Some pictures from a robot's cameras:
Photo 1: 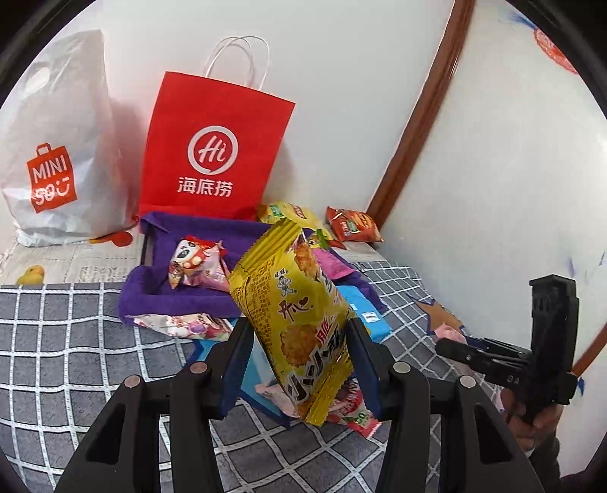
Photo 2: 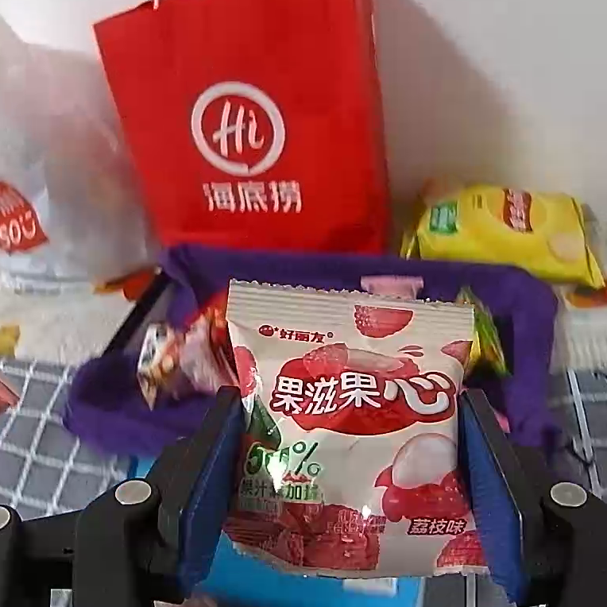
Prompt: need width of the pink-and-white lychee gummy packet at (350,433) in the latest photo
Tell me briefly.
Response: Best guess: 1.8 inches.

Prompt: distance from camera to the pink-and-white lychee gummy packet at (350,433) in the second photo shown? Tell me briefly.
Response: About 4.0 inches.

